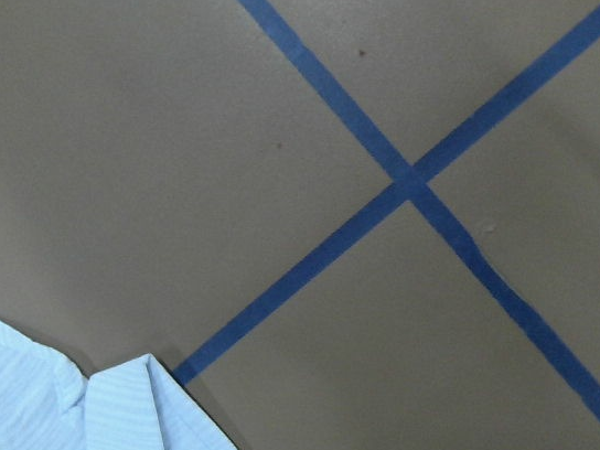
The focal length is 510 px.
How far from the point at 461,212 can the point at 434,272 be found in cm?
2.9

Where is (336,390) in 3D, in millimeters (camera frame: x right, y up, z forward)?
(17, -77, 234)

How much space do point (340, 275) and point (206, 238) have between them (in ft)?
0.221

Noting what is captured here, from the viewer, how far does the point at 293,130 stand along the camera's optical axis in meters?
0.236

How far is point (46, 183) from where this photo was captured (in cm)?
26.6

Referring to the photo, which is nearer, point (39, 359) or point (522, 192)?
point (522, 192)

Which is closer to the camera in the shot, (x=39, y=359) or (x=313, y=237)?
(x=313, y=237)

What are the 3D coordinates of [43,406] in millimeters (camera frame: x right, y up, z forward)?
(-136, -97, 269)

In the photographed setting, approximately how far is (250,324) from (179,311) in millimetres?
37

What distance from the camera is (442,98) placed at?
0.723 feet

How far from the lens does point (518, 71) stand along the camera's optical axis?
213 millimetres

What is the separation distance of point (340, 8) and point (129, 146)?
0.121 m

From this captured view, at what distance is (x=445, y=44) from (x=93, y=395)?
237 mm

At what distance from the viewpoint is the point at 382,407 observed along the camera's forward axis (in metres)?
0.230

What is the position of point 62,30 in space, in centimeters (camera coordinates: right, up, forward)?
(-12.2, 10.0, 26.3)

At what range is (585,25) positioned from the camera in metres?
0.207

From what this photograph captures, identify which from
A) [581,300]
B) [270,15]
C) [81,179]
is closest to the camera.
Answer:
[581,300]

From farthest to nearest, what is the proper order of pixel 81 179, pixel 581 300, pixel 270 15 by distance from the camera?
pixel 81 179, pixel 270 15, pixel 581 300

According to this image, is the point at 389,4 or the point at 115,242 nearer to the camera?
the point at 389,4

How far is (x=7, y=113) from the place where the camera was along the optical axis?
10.67 inches

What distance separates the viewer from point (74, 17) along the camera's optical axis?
261mm

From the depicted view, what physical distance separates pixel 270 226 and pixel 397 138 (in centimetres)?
7.0

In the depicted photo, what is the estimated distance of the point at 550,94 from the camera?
21.1cm
